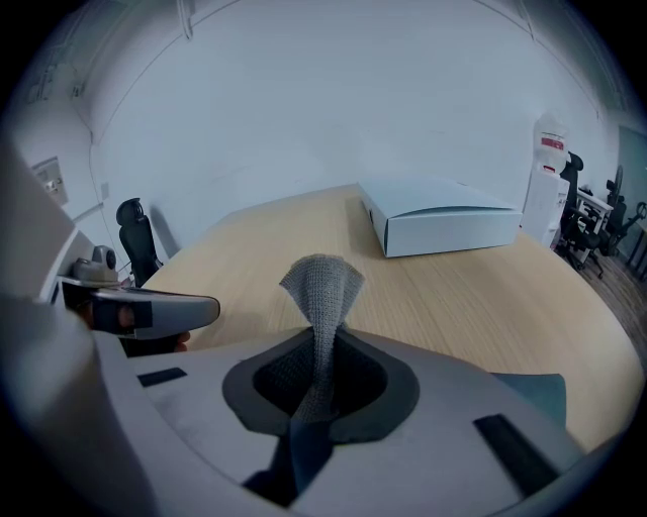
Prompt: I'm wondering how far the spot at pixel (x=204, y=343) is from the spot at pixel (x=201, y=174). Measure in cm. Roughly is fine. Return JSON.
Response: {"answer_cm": 108}

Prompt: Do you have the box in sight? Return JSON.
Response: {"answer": true}

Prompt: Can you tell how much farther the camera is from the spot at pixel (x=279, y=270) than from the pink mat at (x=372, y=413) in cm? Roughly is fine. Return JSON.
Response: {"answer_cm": null}

